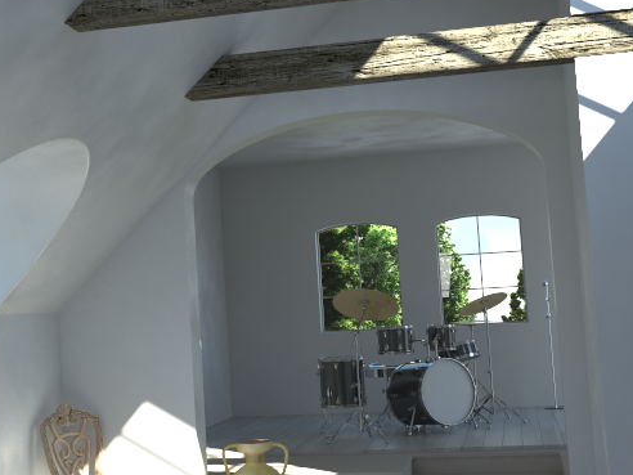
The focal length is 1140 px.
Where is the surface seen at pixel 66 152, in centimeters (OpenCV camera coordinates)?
(-145, -49, 652)

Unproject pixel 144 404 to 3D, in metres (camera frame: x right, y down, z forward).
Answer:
(-1.26, 1.22, 8.32)

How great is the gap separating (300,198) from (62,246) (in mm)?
6247

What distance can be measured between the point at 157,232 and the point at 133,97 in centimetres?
208

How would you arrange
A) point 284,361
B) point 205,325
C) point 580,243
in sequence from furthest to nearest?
1. point 284,361
2. point 205,325
3. point 580,243

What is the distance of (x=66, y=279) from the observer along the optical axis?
801 centimetres

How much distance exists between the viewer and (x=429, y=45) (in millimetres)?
6834

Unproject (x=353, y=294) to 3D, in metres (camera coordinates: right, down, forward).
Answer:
(0.34, 0.52, 10.66)

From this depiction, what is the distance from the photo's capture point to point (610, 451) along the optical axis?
6.54 meters

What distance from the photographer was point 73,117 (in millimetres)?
6005

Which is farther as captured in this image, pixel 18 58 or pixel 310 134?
pixel 310 134

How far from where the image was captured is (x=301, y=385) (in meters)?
13.3

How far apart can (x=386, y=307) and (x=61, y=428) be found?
3.60 meters

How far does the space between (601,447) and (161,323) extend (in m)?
3.18

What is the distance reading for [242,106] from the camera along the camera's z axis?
816cm

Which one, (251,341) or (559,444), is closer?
(559,444)

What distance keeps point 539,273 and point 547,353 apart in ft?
2.91

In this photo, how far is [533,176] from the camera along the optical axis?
13031mm

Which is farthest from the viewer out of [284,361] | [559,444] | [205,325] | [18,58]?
[284,361]

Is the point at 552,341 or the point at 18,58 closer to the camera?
the point at 18,58

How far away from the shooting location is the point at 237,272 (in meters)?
13.5

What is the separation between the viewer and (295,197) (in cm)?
1347

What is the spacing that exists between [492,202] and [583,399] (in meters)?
5.49
